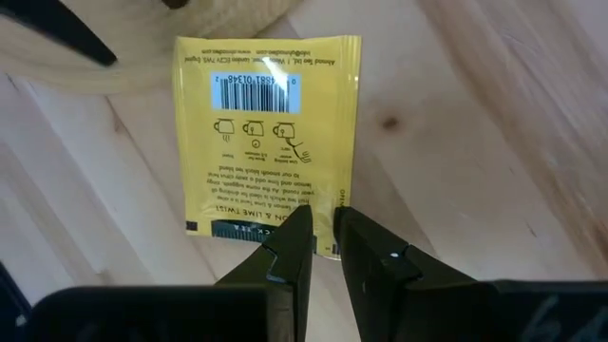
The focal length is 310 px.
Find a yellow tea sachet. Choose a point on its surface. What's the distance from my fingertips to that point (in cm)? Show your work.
Where the fingertips would meet: pixel (331, 223), depth ≈ 10.9 cm
Yellow tea sachet: pixel (271, 142), depth ≈ 9.5 cm
Forward = object depth - fingertip depth = 9.5 - 10.9 = -1.4 cm
Right of the fingertips ≈ -2.0 cm
Down from the fingertips ≈ -2.7 cm
Total distance = √(forward² + right² + down²) = √((-1.4)² + (-2.0)² + (-2.7)²) = 3.6 cm
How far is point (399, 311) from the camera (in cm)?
6.3
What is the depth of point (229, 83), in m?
0.093
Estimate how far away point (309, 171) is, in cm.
9.5
